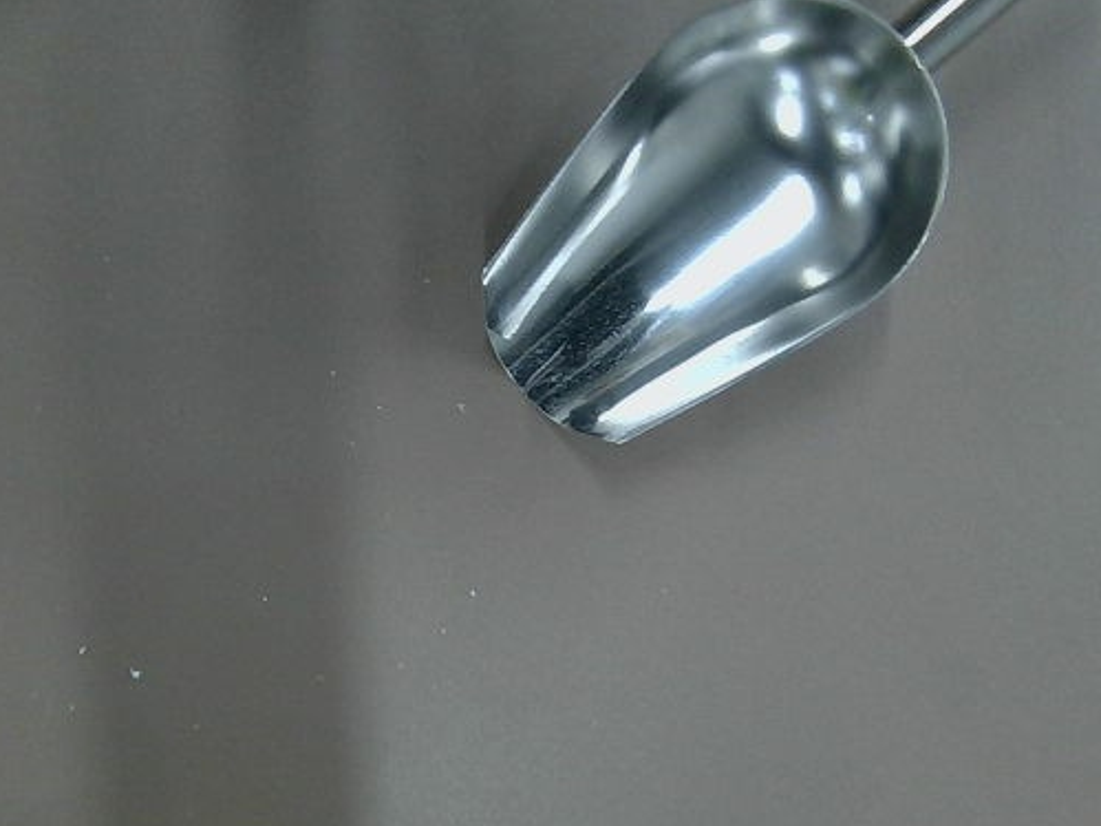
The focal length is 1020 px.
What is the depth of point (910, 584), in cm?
34.8
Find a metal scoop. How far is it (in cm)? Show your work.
Position in the image: (731, 215)
Edges: (649, 60), (882, 293)
Span in pixels = sqrt((882 - 649)^2 + (293 - 60)^2) = 330 px
Actual span ≈ 9.8 cm
Depth = focal length * actual span / span in pixels = 1020 * 9.8 / 330 = 30.3 cm
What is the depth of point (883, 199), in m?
0.31
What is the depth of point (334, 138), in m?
0.33
